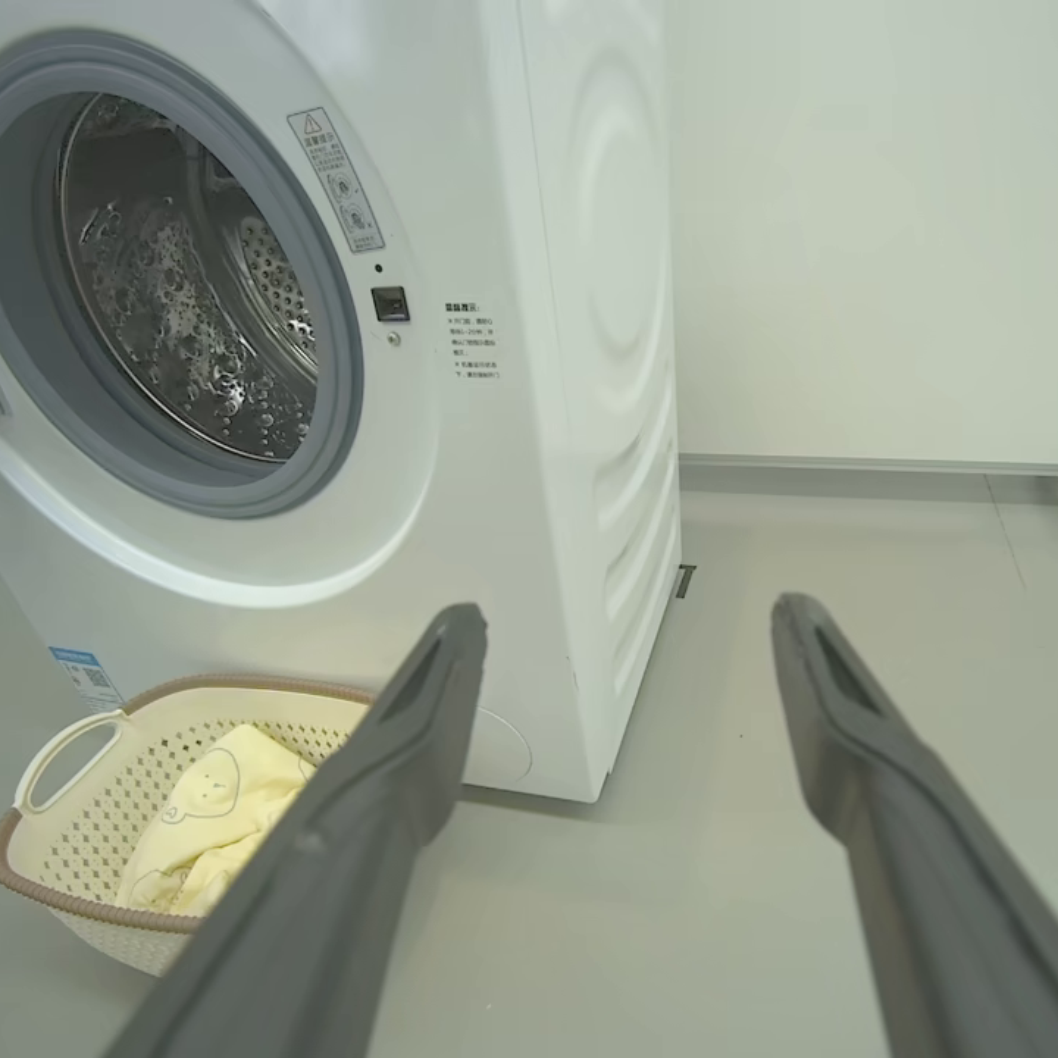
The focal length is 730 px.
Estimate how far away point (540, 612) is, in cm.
53.9
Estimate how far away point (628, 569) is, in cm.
69.3
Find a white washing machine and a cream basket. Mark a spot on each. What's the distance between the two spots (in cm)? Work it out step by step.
White washing machine: at (401, 196), depth ~ 40.3 cm
Cream basket: at (62, 847), depth ~ 56.6 cm
Difference in the image plane ~ 54.5 cm
Depth difference = 56.6 - 40.3 = 16.3 cm
Distance = sqrt(difference in the image plane**2 + depth difference**2) = sqrt(54.5**2 + 16.3**2) = 56.9 cm
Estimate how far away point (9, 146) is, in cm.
47.2
